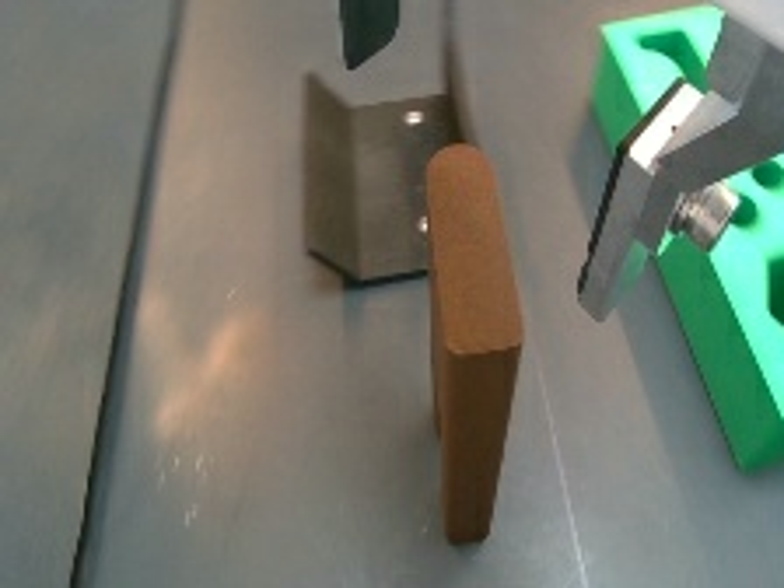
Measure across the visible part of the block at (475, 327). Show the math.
Actual size ≈ 15.5 cm
Opposite edges: (470, 148), (481, 540)
Size in pixels = √((481 - 470)² + (540 - 148)²) = 392 px
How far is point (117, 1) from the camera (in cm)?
42.8
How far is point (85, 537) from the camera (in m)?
0.28
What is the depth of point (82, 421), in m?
0.29
